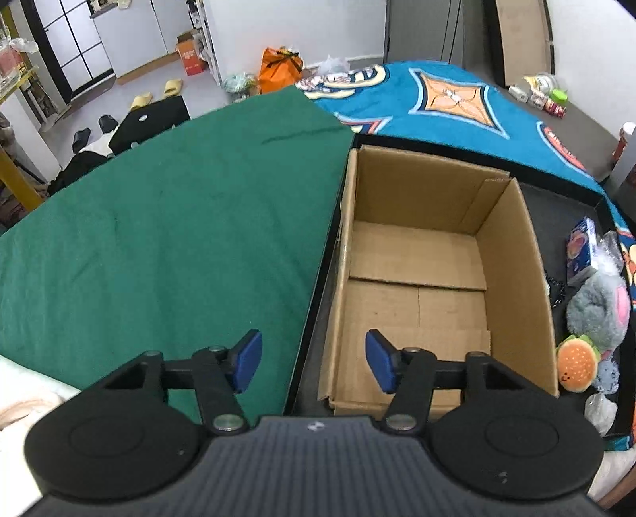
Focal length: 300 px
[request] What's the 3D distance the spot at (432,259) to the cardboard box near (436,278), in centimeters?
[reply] Around 2.0cm, point to point.
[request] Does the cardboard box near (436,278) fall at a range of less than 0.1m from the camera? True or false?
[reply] False.
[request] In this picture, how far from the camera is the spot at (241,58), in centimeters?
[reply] I'd say 120.1cm.
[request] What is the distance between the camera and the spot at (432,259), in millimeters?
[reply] It's about 277mm away.
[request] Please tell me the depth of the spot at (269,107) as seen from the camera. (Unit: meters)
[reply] Maybe 0.467m.
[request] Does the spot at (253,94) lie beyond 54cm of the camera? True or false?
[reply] True.
